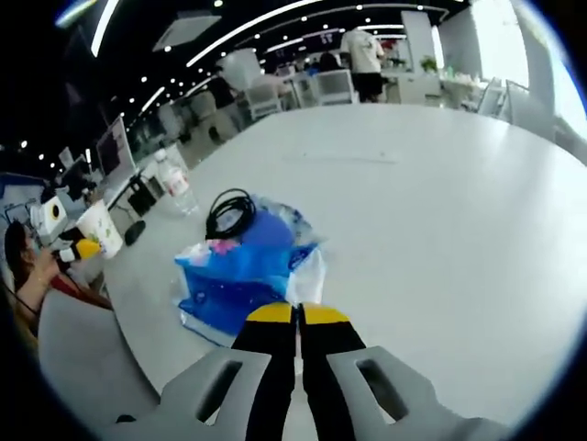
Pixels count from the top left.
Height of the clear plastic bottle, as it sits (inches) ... 6.5
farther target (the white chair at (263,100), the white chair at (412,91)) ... white chair at (263,100)
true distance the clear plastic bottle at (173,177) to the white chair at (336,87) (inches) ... 87.1
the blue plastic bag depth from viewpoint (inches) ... 5.3
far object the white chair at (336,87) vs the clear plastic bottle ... white chair
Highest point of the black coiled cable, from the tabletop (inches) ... 1.1
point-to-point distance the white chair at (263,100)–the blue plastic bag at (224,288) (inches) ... 122.9
